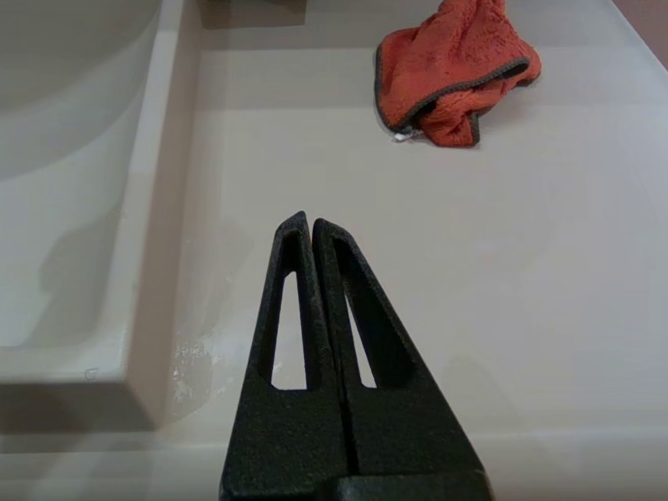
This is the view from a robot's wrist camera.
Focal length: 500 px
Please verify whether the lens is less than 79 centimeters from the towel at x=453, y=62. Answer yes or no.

Yes.

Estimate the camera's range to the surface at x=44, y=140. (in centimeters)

The surface at x=44, y=140 is at a depth of 38.7 centimeters.

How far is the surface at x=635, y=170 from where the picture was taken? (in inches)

From the viewpoint of this photo, the surface at x=635, y=170 is 13.7 inches away.

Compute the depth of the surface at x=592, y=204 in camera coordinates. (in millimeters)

The range from the camera to the surface at x=592, y=204 is 328 millimeters.

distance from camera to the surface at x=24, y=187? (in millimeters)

Looking through the camera, the surface at x=24, y=187 is about 360 millimeters away.

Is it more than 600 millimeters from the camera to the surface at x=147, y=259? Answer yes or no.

No.

